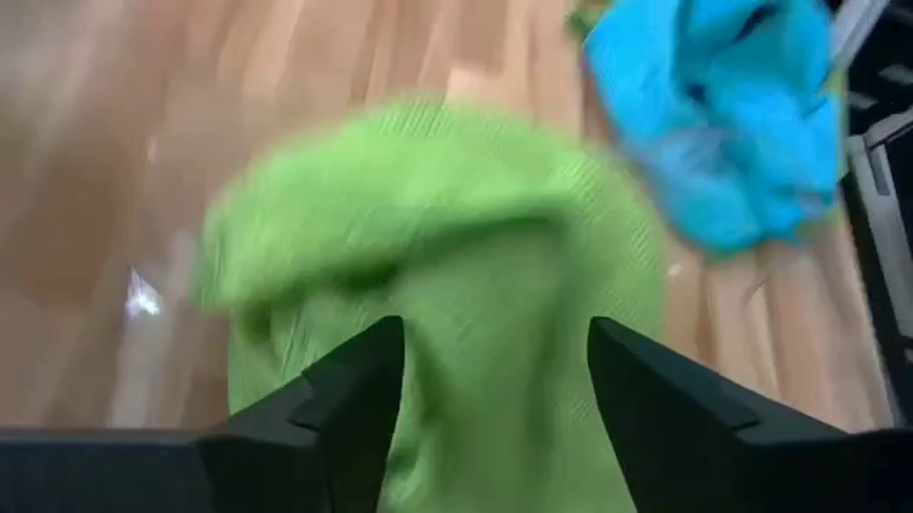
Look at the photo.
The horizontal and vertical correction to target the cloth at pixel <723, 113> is 15.7 cm to the right and 4.4 cm up.
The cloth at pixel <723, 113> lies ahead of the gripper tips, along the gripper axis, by 21.0 cm.
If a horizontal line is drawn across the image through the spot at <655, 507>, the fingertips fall above it.
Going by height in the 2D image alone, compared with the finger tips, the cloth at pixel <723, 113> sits higher.
